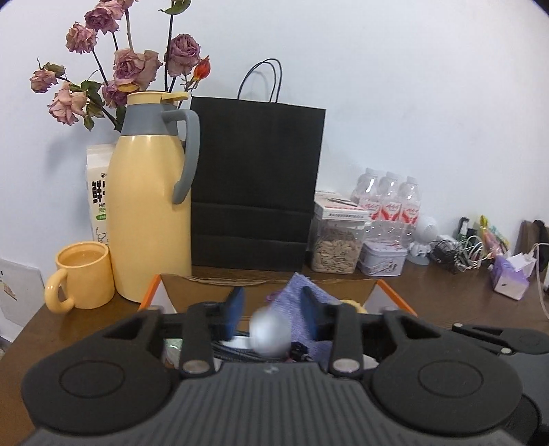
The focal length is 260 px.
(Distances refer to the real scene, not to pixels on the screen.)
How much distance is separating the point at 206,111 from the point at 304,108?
0.18 m

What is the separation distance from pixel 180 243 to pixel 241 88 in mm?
354

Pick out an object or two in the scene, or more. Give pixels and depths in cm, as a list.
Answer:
- yellow mug (82, 274): 29.0 cm
- yellow jug (150, 213): 32.0 cm
- small tin (383, 258): 52.4 cm
- black paper bag (257, 189): 47.6 cm
- wooden counter (446, 302): 44.2 cm

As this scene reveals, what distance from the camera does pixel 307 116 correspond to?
43.2 centimetres

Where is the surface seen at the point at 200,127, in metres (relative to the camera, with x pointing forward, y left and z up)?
(0.434, 0.132, 0.188)

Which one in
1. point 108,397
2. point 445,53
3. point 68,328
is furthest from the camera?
point 445,53

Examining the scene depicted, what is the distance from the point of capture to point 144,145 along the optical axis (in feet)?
0.99

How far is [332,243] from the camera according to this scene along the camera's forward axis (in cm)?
50.9

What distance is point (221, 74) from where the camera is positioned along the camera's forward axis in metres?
0.49

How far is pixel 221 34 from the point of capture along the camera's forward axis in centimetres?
45.2

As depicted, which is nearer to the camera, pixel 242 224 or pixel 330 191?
pixel 242 224

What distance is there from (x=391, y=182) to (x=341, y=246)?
227 millimetres

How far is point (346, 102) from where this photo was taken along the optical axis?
1.761 ft

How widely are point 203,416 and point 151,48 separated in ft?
2.19

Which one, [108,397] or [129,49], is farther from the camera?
[129,49]

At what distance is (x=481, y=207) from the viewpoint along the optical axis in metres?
0.68

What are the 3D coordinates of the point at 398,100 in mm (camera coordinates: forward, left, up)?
(542, -324, 331)

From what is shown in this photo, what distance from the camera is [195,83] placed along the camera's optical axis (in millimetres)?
305
